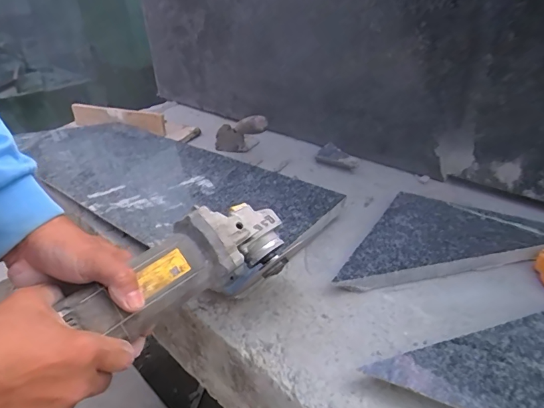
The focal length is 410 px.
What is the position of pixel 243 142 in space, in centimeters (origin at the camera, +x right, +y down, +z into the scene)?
(-5.5, -11.7, 76.8)

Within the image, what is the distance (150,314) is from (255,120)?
1.211 ft

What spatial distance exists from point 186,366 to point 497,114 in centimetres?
50.6

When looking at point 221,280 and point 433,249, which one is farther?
point 433,249

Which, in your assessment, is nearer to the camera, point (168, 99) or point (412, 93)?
point (412, 93)

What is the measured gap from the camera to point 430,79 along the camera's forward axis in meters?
0.57

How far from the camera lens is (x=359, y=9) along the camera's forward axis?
1.973 feet

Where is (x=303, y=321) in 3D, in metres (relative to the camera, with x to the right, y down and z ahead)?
(0.030, 0.115, 0.403)

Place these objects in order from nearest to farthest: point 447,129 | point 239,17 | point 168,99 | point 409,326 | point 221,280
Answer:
point 221,280 < point 409,326 < point 447,129 < point 239,17 < point 168,99

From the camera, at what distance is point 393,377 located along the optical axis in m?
0.33

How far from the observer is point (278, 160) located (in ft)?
2.40

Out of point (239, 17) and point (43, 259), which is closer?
point (43, 259)

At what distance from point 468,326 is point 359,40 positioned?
1.448 feet

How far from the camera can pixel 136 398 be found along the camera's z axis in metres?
0.96

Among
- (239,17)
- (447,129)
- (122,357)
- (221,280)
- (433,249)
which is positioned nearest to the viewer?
(122,357)

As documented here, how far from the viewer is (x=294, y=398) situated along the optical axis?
33.9cm

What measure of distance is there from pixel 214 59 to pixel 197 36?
6.7 cm

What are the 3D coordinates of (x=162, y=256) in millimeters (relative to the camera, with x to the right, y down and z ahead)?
(-92, 44, 339)

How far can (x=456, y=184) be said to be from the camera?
60.8 cm

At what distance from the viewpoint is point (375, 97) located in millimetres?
677

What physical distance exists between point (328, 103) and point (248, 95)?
0.20 metres

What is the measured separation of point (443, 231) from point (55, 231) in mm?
408

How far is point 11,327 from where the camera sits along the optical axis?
0.866ft
